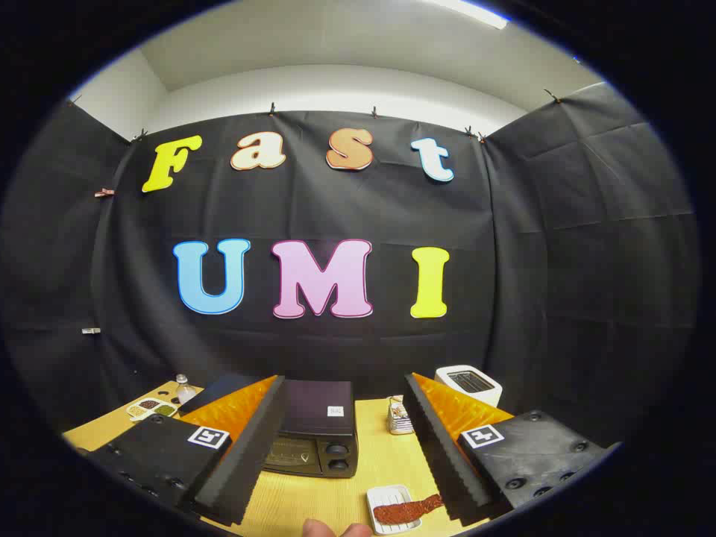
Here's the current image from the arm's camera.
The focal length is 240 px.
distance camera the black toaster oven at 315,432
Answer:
11.4in
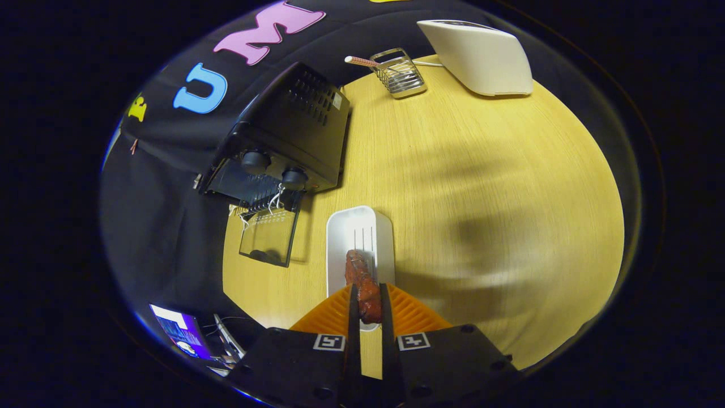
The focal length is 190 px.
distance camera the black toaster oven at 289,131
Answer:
8.0in
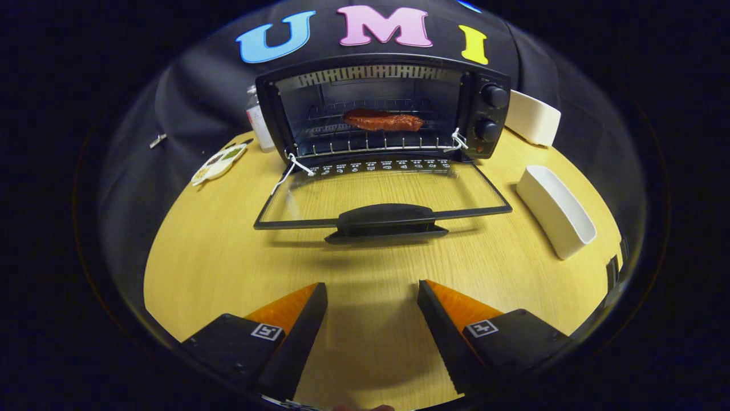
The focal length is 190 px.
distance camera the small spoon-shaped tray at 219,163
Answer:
13.4in
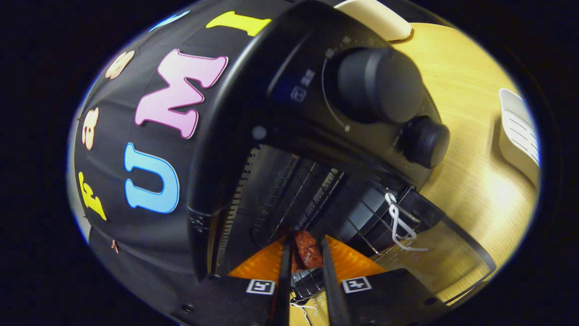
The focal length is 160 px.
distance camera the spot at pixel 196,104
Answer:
18.3in
